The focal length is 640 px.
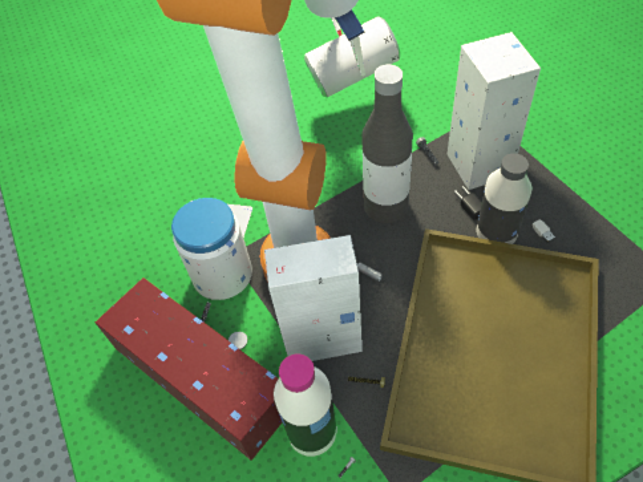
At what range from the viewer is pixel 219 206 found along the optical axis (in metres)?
0.723

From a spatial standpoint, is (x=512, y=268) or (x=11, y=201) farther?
(x=11, y=201)

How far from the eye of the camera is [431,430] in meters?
0.681

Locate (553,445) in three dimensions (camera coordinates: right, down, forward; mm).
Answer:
(242, 214, 661)

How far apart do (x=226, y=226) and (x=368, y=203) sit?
0.202 m

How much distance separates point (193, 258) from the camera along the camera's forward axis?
2.332ft

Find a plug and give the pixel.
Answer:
[469,203]

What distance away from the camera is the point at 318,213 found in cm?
85.4

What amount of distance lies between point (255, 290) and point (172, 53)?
0.479m

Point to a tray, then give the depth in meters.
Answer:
(500, 363), 0.715 meters

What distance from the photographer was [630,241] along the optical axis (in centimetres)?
79.4

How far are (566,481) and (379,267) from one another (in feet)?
1.040

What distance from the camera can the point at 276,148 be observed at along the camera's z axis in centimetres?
57.8

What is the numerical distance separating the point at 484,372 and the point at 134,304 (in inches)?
15.46

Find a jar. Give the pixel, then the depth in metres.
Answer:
(211, 247), 0.699 metres

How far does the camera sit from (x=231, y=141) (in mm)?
937

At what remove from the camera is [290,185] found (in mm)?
623

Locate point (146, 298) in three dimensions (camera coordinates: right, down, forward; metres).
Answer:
(-0.190, 0.062, 0.722)

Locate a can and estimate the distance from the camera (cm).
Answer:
[342,61], 84.6 cm

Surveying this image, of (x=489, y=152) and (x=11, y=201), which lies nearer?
(x=489, y=152)
